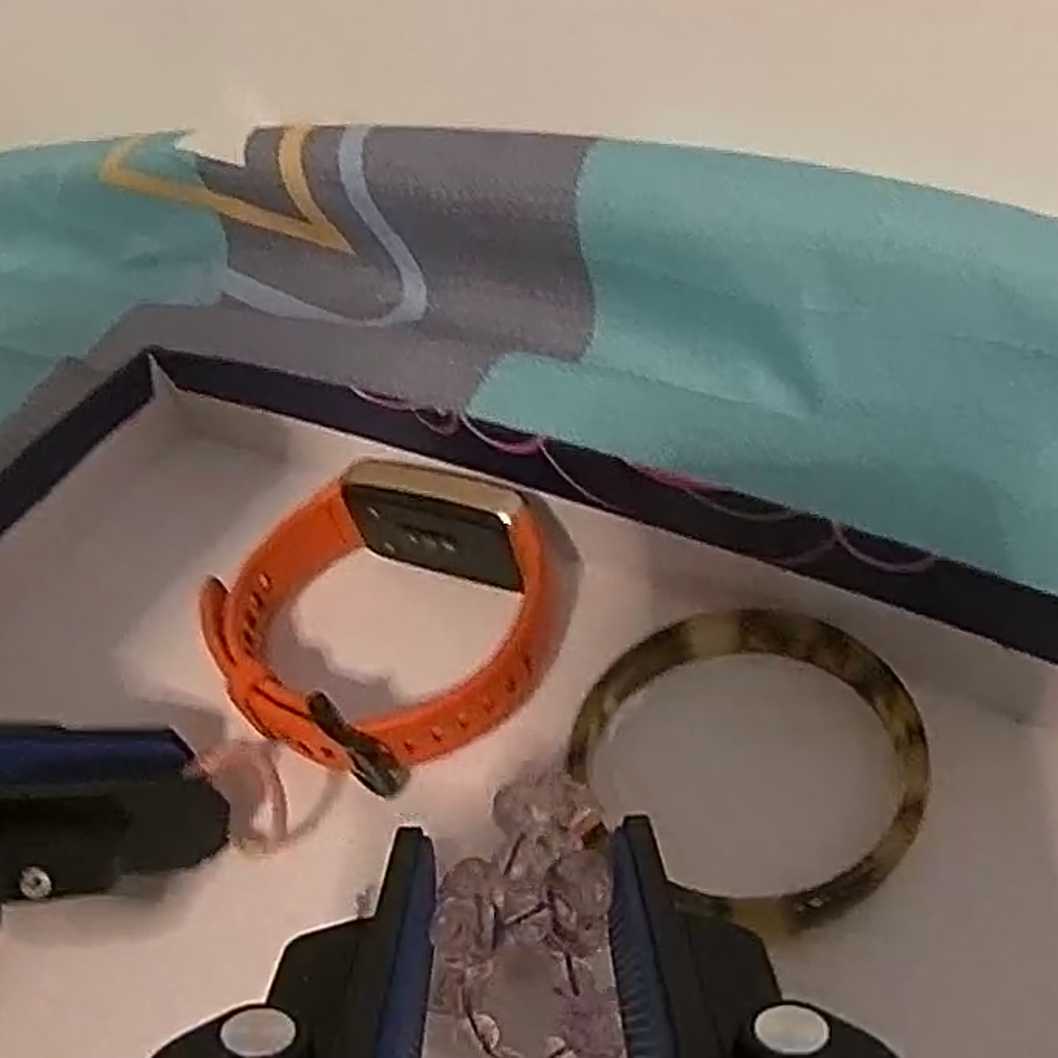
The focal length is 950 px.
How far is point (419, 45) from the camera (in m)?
0.251
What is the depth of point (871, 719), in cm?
15.9
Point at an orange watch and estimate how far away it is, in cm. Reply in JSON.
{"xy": [428, 518], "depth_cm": 18.8}
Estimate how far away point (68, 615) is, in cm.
21.8
